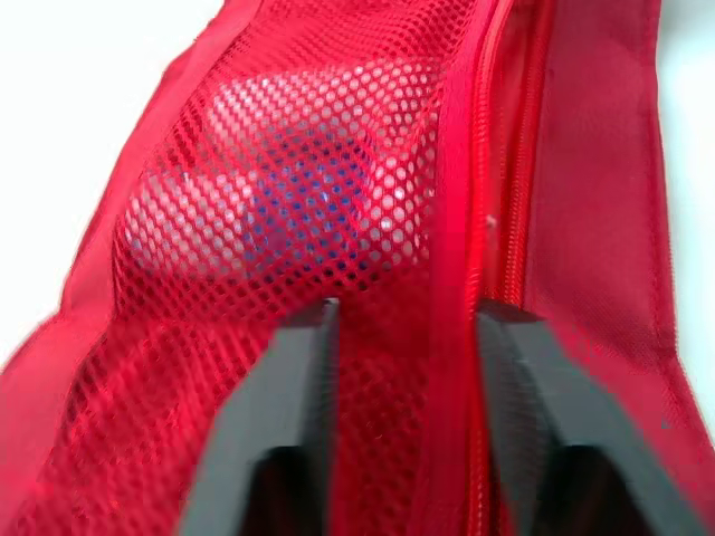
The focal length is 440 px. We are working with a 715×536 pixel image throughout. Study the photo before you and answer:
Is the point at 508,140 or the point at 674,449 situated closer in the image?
the point at 674,449

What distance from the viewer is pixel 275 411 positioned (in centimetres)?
6.3

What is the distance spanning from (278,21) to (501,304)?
134 millimetres

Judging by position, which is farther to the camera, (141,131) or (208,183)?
(141,131)

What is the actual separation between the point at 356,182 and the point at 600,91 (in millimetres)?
88

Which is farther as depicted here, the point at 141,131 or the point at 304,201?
the point at 141,131

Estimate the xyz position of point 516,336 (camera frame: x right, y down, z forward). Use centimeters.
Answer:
(2.6, 1.1, 7.4)

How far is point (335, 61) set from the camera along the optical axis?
0.407ft

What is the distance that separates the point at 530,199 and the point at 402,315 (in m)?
0.052

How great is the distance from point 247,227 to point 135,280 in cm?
3.6

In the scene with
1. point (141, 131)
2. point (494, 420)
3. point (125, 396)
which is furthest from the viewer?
point (141, 131)

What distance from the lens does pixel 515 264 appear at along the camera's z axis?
0.366ft

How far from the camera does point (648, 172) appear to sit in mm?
125

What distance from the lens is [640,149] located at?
0.129 metres

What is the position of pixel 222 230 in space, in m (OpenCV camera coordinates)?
(-0.035, -0.010, 0.112)

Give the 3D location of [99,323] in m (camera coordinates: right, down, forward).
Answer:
(-0.072, 0.014, 0.120)

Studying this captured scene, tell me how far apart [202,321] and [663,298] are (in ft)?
0.380

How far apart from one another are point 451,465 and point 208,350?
0.063m

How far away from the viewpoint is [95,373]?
4.45 inches

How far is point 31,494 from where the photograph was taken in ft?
0.315

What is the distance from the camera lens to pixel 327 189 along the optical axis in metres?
0.110

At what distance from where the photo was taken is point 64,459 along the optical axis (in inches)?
3.97

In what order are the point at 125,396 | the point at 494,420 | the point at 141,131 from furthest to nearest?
1. the point at 141,131
2. the point at 125,396
3. the point at 494,420
